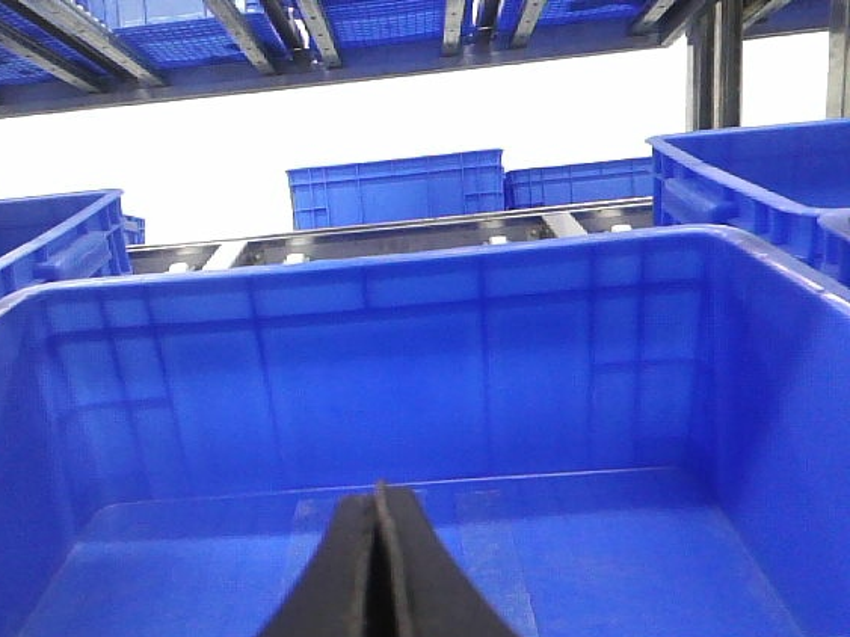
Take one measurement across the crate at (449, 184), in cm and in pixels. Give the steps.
Real size ≈ 42.0 cm
Opposite edges: (293, 200), (503, 179)
Size in the image = sqrt((503 - 293)^2 + (200 - 179)^2) = 211 px
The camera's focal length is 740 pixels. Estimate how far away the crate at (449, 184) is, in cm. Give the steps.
Distance from the camera = focal length * real size / size in the image = 740 * 42.0 / 211 = 147.3 cm
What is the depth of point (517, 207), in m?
1.815
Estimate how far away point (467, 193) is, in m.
1.478
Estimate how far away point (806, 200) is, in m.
0.741
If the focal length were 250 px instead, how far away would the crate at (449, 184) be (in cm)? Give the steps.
Distance from the camera = focal length * real size / size in the image = 250 * 42.0 / 211 = 49.8 cm
